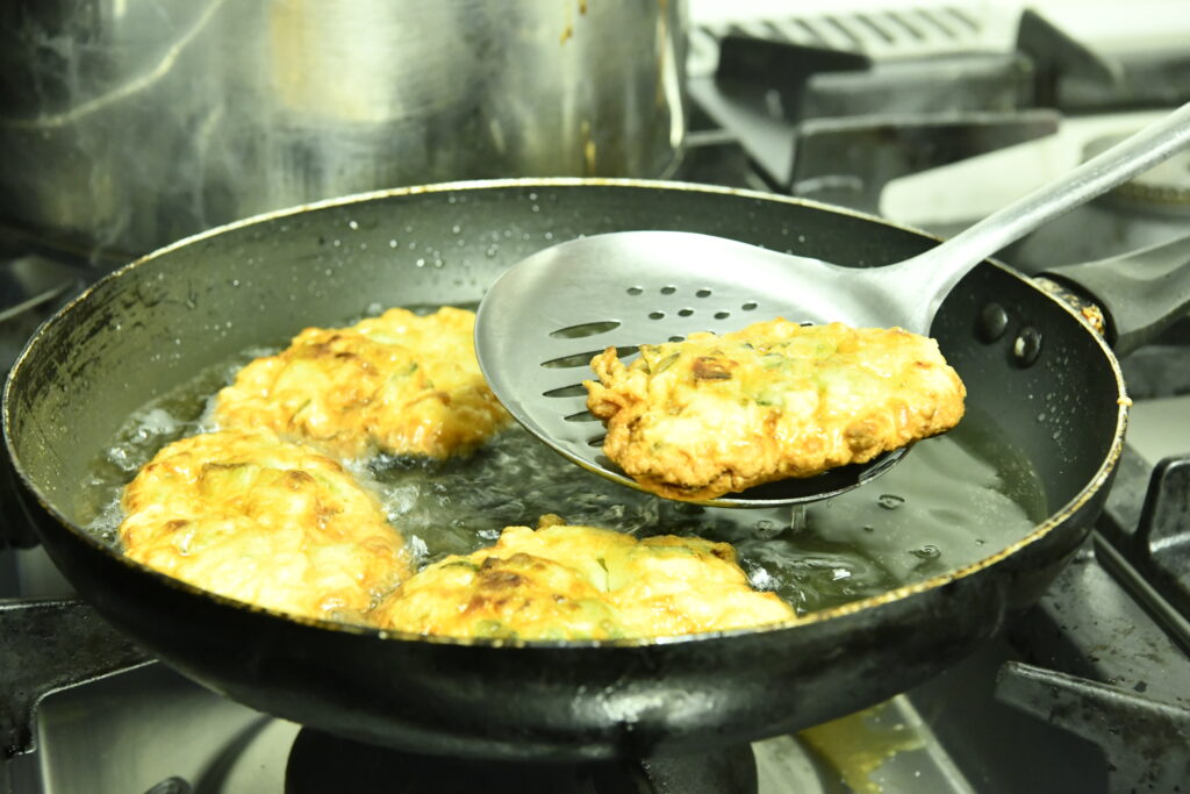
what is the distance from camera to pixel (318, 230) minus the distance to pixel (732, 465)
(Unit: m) 0.110
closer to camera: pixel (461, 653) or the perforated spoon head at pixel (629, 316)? pixel (461, 653)
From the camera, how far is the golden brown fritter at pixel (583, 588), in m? 0.396
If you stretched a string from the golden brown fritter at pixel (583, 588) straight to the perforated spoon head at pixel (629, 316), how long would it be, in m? 0.097
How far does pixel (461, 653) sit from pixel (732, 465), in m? 0.093
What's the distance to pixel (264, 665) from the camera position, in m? 0.356
